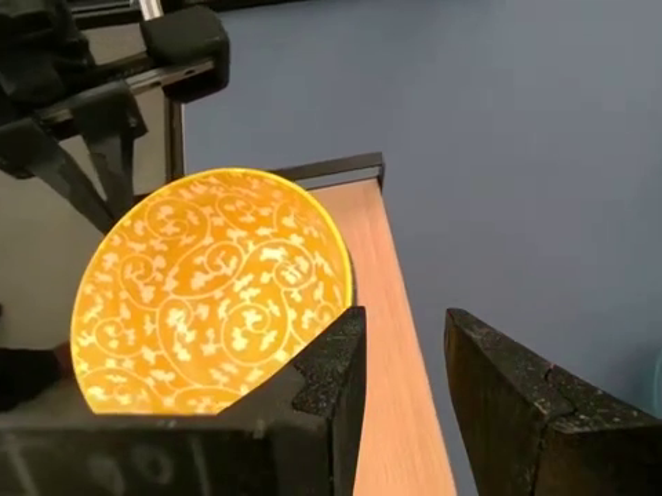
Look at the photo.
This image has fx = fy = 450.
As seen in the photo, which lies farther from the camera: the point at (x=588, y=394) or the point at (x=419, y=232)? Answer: The point at (x=419, y=232) sits farther back.
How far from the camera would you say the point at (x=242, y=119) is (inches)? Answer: It's roughly 22.8 inches from the lens.
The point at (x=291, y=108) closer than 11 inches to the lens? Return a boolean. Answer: false
